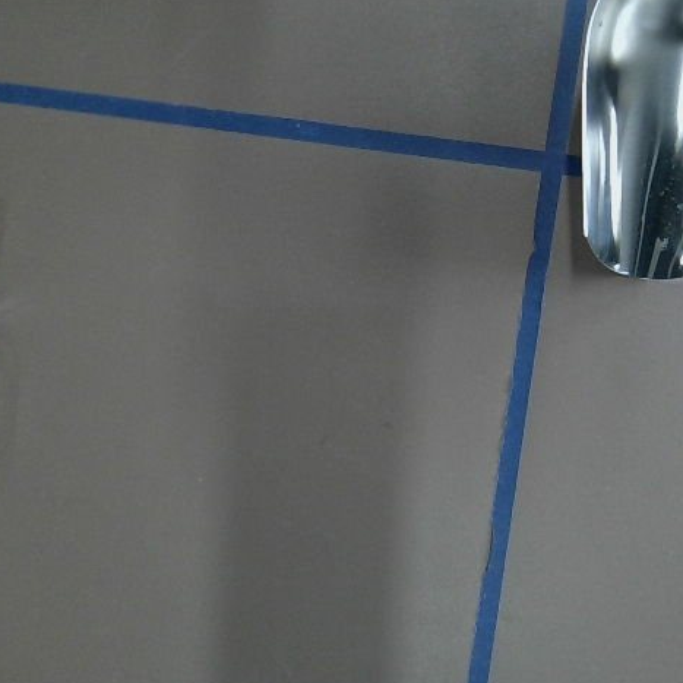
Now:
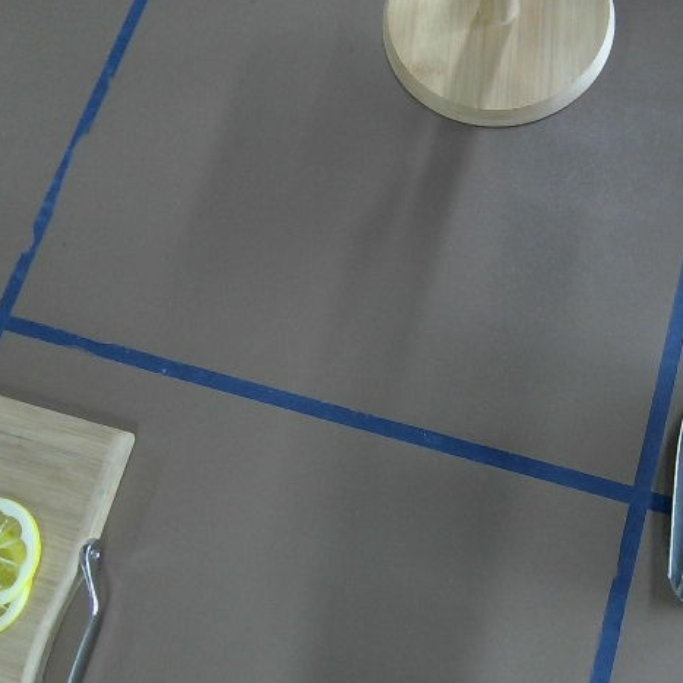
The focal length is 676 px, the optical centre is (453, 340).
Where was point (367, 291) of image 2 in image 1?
out of view
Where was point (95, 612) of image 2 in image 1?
out of view
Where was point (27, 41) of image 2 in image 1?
out of view
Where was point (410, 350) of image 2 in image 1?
[266, 26]
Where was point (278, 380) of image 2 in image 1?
[117, 86]
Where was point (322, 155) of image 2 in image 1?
out of view
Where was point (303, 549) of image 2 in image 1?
[182, 272]
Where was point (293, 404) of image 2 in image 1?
[139, 112]
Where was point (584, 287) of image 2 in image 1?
out of view
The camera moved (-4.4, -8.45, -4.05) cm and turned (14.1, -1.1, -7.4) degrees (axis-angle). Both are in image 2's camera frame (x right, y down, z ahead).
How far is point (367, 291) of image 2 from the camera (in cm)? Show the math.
Match in image 1: out of view, so can't triangulate
Depth by eye ≈ 41.1 cm
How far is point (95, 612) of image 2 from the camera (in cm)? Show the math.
Match in image 1: out of view, so can't triangulate
Depth by eye ≈ 37.3 cm
